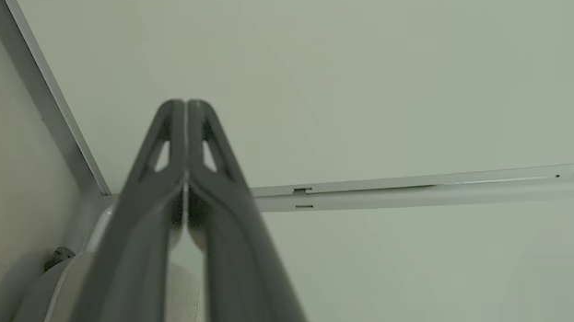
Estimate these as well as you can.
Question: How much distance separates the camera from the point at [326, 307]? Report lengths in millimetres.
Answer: Roughly 1077 mm.

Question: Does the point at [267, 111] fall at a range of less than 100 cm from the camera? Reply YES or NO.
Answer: YES

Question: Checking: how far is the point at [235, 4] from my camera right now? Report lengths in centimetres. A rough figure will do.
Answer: Roughly 66 cm from the viewpoint.

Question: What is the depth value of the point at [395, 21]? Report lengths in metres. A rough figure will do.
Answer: 0.69 m or so.

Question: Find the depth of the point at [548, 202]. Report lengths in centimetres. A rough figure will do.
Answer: Roughly 89 cm.

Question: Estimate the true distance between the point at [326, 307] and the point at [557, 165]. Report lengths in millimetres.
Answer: approx 528 mm

